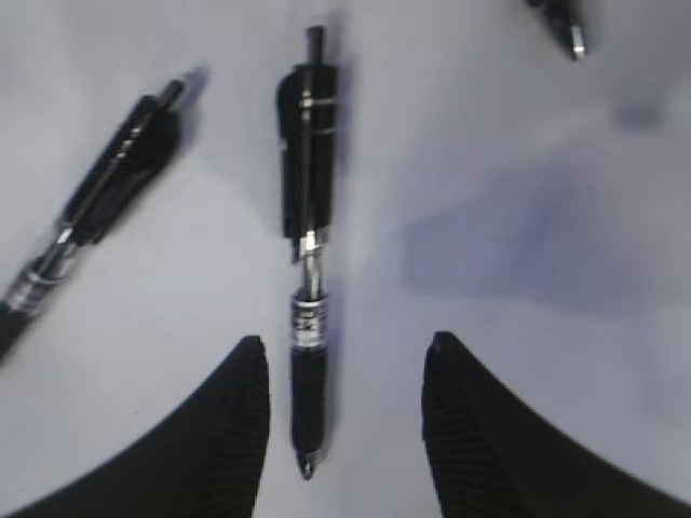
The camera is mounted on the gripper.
the black pen seen at [308, 324] approach-axis distance ahead of gripper ... 3.5 cm
lateral move to align with the black pen seen at [308, 324] ... 1.0 cm left
